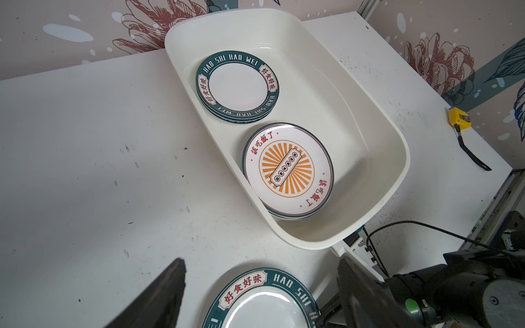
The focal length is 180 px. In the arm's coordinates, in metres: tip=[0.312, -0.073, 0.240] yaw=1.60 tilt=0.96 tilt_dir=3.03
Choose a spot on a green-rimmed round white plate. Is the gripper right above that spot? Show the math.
Green-rimmed round white plate: at (265, 298)
Spot straight below the gripper: (233, 263)
Gap right in the picture ≈ 0.051 m
Gap up in the picture ≈ -0.044 m
Picture right, in the arm's axes = (cos(yaw), sin(yaw)) = (cos(1.60), sin(1.60)) = (-0.029, 1.000)
Picture up, in the arm's axes = (-sin(yaw), cos(yaw)) = (-1.000, -0.029)
Move = gap right · picture right + gap up · picture up = 0.051 · (-0.029, 1.000) + (-0.044) · (-1.000, -0.029) = (0.043, 0.052) m
Target = tip + move = (0.312, -0.073) + (0.043, 0.052) = (0.355, -0.021) m
Distance to move = √(0.043² + 0.052²) = 0.067 m
Lined up (within 0.02 m)? 0.067 ≥ 0.02, so no
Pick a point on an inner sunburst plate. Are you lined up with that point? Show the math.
Inner sunburst plate: at (287, 163)
Spot straight below the gripper: (233, 263)
Gap right in the picture ≈ 0.094 m
Gap up in the picture ≈ 0.166 m
Picture right, in the arm's axes = (cos(yaw), sin(yaw)) = (cos(1.60), sin(1.60)) = (-0.029, 1.000)
Picture up, in the arm's axes = (-sin(yaw), cos(yaw)) = (-1.000, -0.029)
Move = gap right · picture right + gap up · picture up = 0.094 · (-0.029, 1.000) + 0.166 · (-1.000, -0.029) = (-0.169, 0.089) m
Target = tip + move = (0.312, -0.073) + (-0.169, 0.089) = (0.143, 0.016) m
Distance to move = √((-0.169)² + 0.089²) = 0.191 m
Lined up (within 0.02 m)? 0.191 ≥ 0.02, so no
